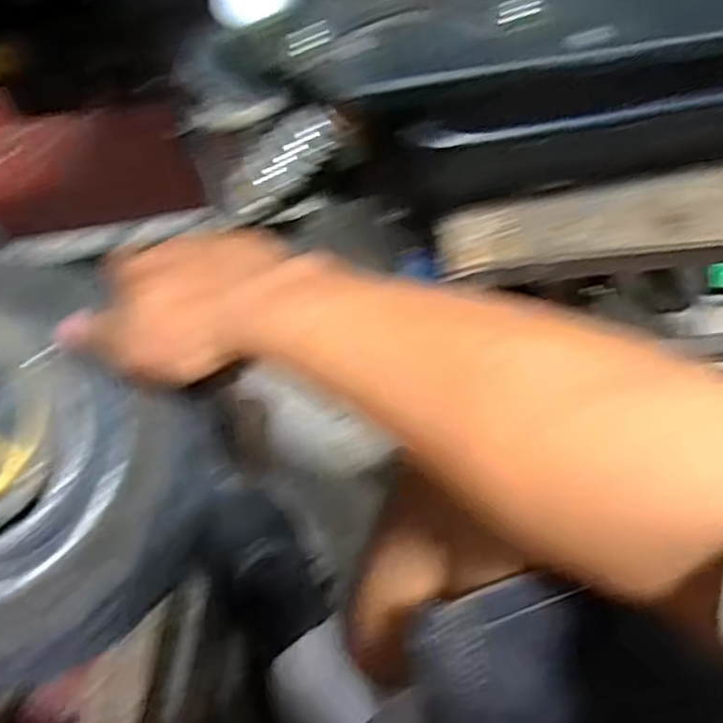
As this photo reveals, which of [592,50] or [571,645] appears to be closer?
[571,645]

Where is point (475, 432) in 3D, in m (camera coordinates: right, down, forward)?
(0.041, 0.025, 0.265)

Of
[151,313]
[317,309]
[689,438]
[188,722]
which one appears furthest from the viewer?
[188,722]

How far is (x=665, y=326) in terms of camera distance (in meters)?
0.934

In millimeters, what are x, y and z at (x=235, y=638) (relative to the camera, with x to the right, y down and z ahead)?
(-121, 265, 726)

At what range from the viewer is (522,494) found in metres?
0.260

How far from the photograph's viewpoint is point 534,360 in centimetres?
26.2

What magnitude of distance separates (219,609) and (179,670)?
0.202ft

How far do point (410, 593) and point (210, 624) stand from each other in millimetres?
354

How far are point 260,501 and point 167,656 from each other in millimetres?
161

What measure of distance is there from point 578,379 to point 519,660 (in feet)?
0.542

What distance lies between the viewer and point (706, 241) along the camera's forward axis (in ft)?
1.794

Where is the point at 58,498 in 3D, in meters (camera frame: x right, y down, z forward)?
(-0.163, 0.073, 0.401)

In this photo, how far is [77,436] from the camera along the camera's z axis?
406mm

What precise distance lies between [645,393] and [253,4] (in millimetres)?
308

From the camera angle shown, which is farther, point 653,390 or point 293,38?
point 293,38

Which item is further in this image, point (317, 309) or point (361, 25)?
point (361, 25)

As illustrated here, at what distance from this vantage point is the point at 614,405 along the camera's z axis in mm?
247

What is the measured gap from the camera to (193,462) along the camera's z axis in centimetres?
42.7

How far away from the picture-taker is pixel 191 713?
0.698 m

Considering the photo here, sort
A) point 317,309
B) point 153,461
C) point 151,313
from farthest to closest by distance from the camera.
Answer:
1. point 153,461
2. point 151,313
3. point 317,309

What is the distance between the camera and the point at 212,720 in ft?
2.315
